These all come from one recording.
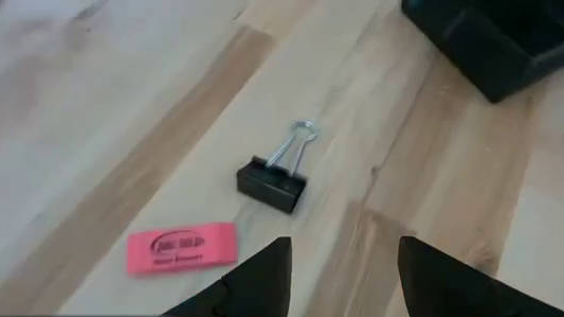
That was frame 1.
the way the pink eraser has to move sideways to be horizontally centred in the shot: right.
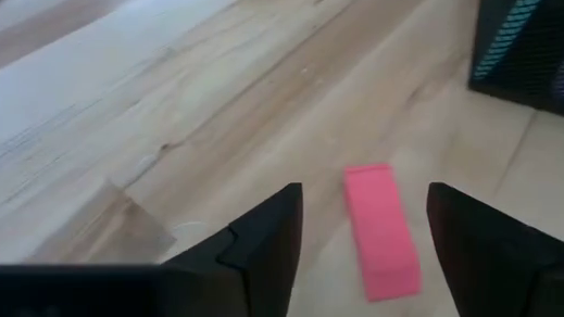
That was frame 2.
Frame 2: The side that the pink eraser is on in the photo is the right.
